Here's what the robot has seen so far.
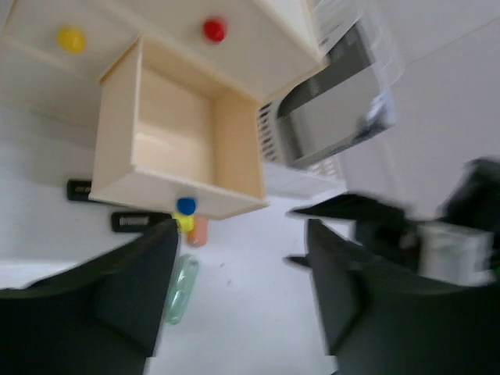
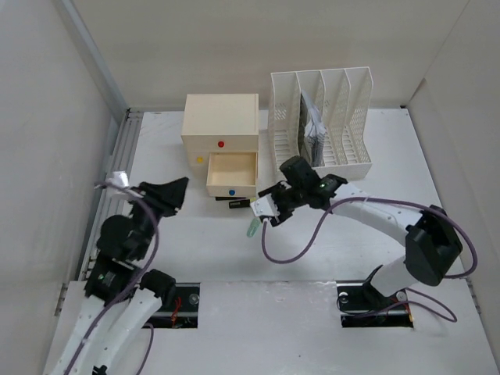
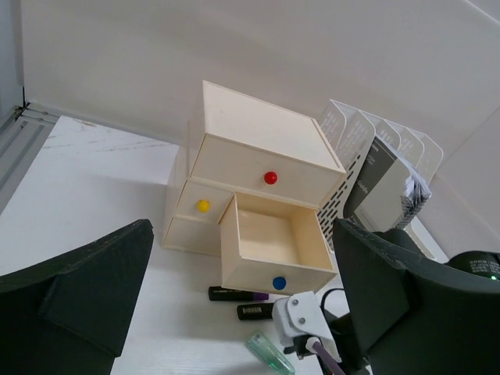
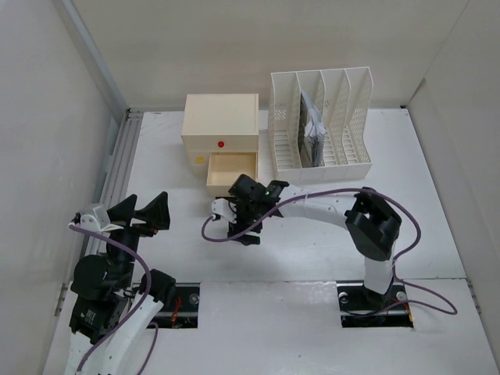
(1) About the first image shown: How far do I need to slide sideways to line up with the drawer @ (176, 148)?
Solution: left by 0.076 m
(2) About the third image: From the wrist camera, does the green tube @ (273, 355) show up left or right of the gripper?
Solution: right
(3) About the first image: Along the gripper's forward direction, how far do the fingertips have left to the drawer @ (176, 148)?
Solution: around 0.163 m
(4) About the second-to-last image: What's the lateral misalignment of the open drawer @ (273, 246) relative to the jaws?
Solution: right by 0.043 m
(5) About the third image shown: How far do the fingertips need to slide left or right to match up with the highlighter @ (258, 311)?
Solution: right by 0.016 m
